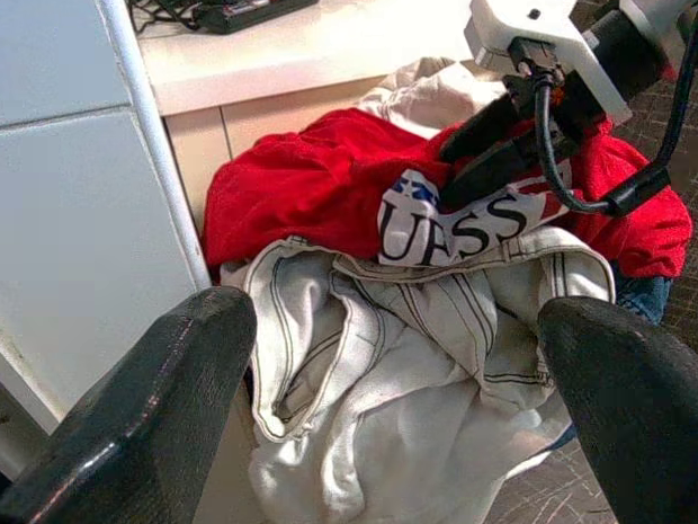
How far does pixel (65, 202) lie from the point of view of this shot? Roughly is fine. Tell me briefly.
The camera is separated from pixel (65, 202) by 0.24 metres.
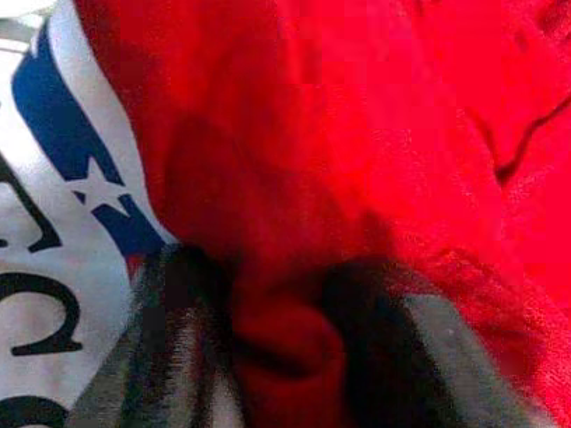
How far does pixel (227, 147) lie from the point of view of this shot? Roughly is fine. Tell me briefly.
The camera is separated from pixel (227, 147) by 0.08 metres.
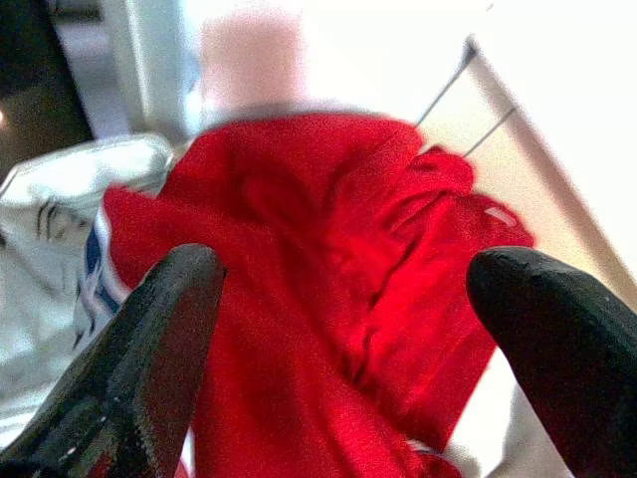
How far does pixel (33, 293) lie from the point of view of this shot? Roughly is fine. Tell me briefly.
The camera is separated from pixel (33, 293) by 0.22 metres.
